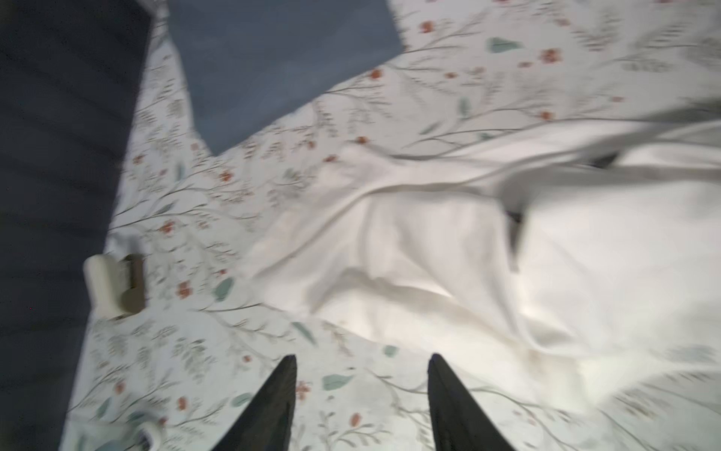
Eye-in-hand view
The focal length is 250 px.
depth reading for the surface at (451, 58) ... 10.5 in.
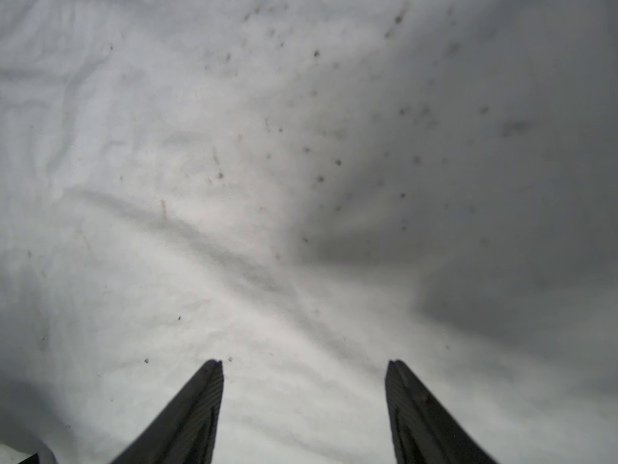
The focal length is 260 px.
depth reading for the surface at (237, 409) ... 6.5 in.
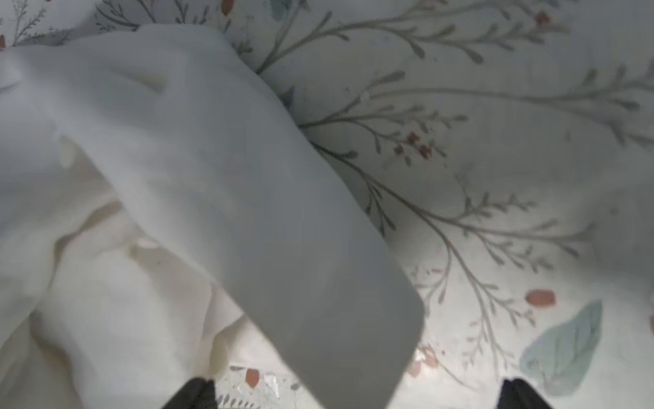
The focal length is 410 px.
depth reading for the surface at (391, 99) ... 5.3 in.
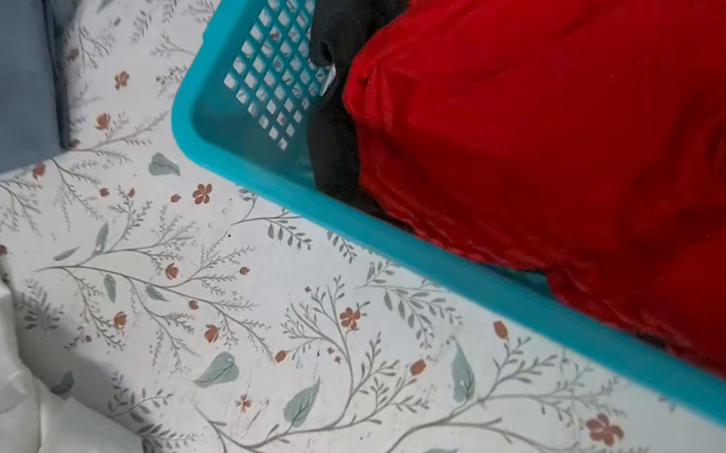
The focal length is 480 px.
depth reading for the surface at (253, 158) ... 11.9 in.
